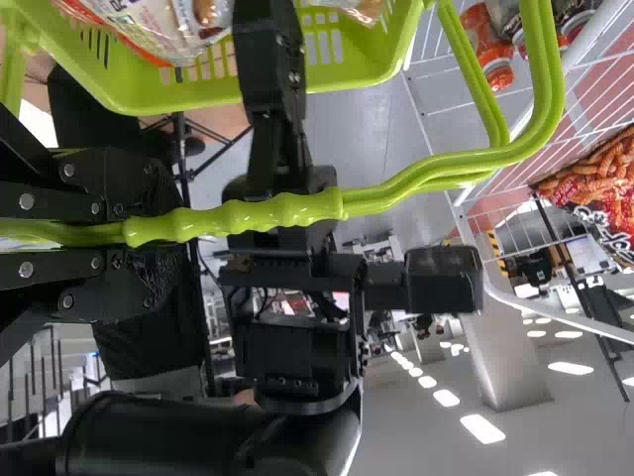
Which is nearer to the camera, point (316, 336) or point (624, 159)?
point (316, 336)

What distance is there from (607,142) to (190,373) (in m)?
1.174

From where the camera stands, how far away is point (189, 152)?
1.617 meters

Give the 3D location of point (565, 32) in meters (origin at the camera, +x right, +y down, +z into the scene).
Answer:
(0.338, -0.274, 0.523)

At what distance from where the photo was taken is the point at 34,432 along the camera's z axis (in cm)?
560.1

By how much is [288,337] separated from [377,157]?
2414 millimetres

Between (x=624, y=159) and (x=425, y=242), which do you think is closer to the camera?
(x=624, y=159)

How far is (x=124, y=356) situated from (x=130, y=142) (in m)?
0.656

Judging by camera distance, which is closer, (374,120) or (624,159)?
(624,159)

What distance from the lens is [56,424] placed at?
580.9 centimetres

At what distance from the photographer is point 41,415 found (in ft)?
18.477

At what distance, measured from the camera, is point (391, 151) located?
100.44 inches

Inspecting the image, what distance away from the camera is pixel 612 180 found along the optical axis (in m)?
0.512

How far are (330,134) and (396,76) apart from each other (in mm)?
489

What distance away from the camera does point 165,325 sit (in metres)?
1.180

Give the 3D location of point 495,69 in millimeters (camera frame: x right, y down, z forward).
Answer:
(266, -244, 572)

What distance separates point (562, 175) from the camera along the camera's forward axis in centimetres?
55.7

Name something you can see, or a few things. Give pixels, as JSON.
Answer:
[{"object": "handles", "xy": [446, 169]}]
